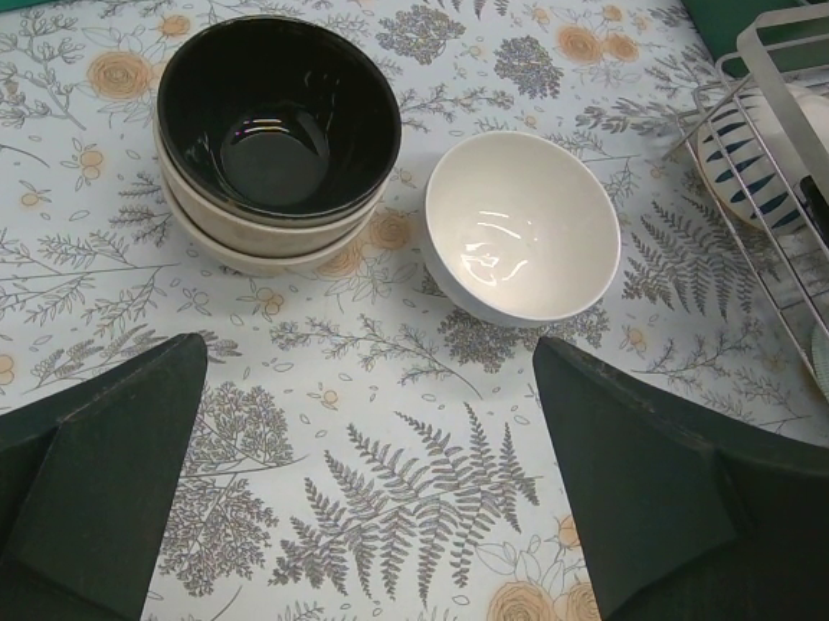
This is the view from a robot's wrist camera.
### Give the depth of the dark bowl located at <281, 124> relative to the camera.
303 millimetres

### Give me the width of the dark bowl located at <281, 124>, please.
111 millimetres

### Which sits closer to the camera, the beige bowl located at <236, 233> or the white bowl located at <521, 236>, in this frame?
The beige bowl

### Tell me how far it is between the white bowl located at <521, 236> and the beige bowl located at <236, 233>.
185 millimetres

